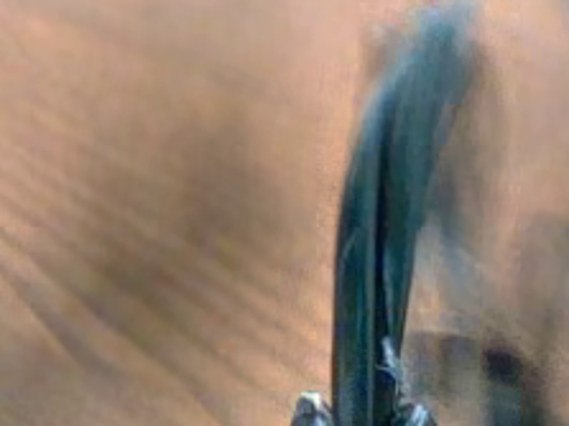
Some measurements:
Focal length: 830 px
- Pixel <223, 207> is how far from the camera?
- About 0.374 meters.
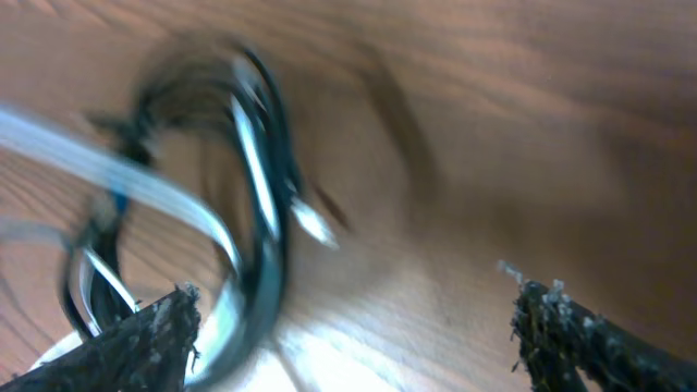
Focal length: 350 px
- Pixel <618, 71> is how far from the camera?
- About 0.210 meters.
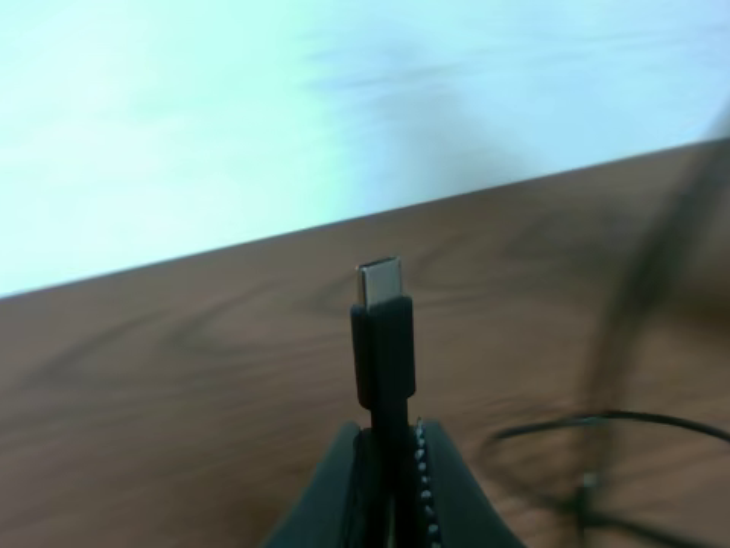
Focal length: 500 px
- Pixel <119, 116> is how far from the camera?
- About 0.371 meters.
